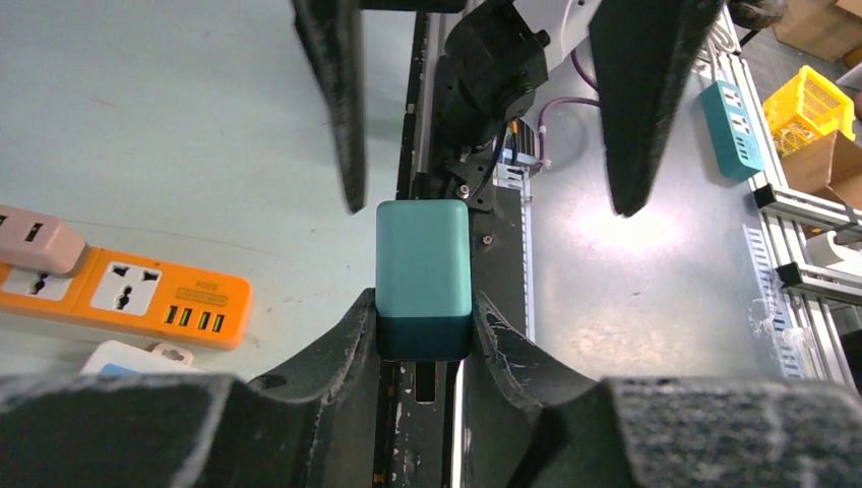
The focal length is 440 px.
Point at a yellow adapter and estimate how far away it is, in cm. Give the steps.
Position in the image: (133, 294)
Opposite edges: (118, 330), (131, 254)
Span in pixels = √((131 - 118)² + (330 - 254)²) = 77 px
True span ≈ 5.3 cm
Distance from the camera = focal length · true span / span in pixels = 440 · 5.3 / 77 = 30.3 cm
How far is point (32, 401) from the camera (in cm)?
3.3
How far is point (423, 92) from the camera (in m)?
0.499
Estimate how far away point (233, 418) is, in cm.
3.3
